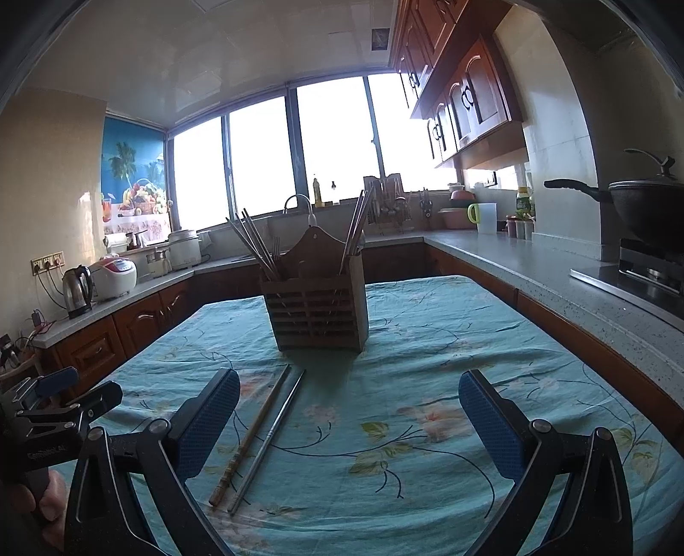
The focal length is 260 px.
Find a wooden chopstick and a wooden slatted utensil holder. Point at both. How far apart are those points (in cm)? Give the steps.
Wooden chopstick: at (234, 464), depth: about 18.4 cm
Wooden slatted utensil holder: at (319, 307), depth: about 37.2 cm
Difference in the image plane: about 14.7 cm
Depth difference = 37.2 - 18.4 = 18.8 cm
Distance = sqrt(difference in the image plane^2 + depth difference^2) = sqrt(14.7^2 + 18.8^2) = 23.9 cm
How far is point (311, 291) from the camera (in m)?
0.369
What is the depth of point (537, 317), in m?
0.375
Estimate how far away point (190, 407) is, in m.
0.072
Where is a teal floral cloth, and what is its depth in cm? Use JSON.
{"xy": [376, 462], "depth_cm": 18.2}
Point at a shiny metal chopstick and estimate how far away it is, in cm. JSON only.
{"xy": [238, 497], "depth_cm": 14.9}
